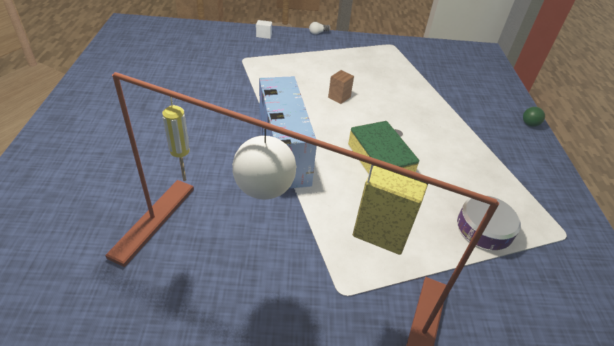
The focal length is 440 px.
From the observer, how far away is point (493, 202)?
1.208ft

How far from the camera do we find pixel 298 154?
0.654m

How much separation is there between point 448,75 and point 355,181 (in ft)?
1.435

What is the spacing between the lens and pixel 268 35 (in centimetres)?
105.9

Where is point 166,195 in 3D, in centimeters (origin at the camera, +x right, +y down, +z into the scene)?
(-21.3, 3.4, 66.0)

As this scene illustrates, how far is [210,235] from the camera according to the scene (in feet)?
2.056

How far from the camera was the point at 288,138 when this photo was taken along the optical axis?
2.107ft

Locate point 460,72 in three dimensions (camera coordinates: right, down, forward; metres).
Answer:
(0.358, -0.234, 1.015)

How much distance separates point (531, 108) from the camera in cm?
86.1

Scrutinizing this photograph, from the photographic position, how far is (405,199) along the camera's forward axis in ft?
1.334

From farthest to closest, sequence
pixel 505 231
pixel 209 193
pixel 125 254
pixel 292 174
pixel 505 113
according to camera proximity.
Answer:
pixel 505 113 > pixel 209 193 > pixel 505 231 > pixel 125 254 > pixel 292 174

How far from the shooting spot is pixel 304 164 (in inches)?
26.39

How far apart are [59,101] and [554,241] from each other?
89.4 cm

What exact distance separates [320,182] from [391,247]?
0.908ft

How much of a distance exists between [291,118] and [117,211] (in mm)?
295

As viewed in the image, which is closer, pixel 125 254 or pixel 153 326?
pixel 153 326

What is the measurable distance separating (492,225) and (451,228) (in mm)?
60

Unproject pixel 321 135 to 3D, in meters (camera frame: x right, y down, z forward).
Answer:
(0.027, -0.069, 0.806)

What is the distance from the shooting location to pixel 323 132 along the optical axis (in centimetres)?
81.3

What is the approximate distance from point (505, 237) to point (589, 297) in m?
0.134

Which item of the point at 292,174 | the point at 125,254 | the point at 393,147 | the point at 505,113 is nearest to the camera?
the point at 292,174

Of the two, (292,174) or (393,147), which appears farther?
(393,147)
